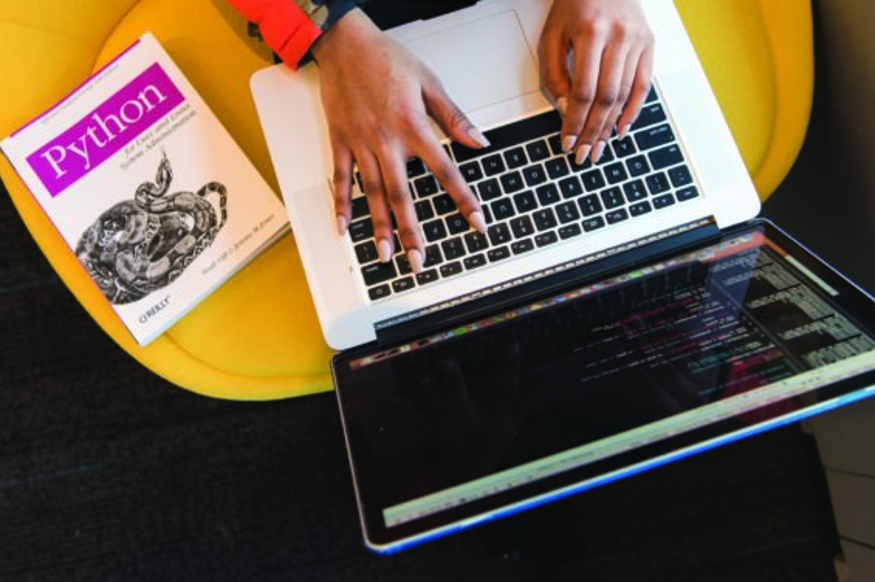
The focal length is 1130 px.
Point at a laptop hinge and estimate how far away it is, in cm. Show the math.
Pixel: (544, 280)
Edge pixels: (377, 333), (717, 228)
Apparent size = sqrt((717 - 377)^2 + (333 - 228)^2) = 356 px
Real size: about 27.3 cm
Distance from the camera = focal length * real size / apparent size = 1130 * 27.3 / 356 = 86.7 cm
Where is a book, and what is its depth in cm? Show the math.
Pixel: (146, 188)
Edge pixels: (81, 85), (211, 290)
Apparent size = sqrt((211 - 81)^2 + (290 - 85)^2) = 243 px
Real size: about 19.9 cm
Distance from the camera = focal length * real size / apparent size = 1130 * 19.9 / 243 = 92.5 cm
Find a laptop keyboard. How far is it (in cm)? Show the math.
Pixel: (528, 195)
Edge pixels: (355, 251), (677, 149)
Apparent size = sqrt((677 - 355)^2 + (251 - 149)^2) = 338 px
Real size: about 26.2 cm
Distance from the camera = focal length * real size / apparent size = 1130 * 26.2 / 338 = 87.6 cm
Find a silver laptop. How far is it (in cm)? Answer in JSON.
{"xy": [562, 291], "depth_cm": 86.0}
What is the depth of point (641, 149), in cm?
88.2
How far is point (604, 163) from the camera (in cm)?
87.9
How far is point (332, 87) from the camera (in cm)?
89.4
